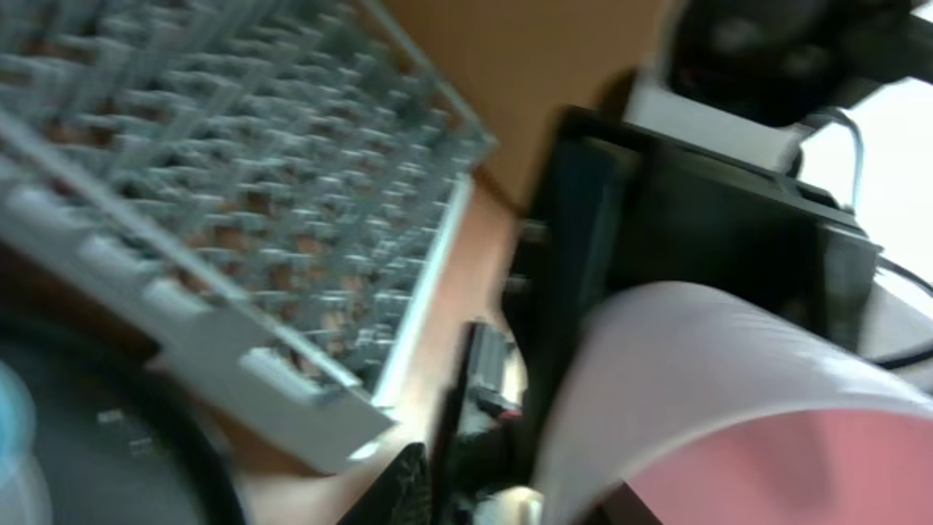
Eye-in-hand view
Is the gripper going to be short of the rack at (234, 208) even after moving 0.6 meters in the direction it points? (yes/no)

no

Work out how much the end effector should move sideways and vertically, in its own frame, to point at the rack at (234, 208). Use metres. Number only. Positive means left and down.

+0.233, +0.063

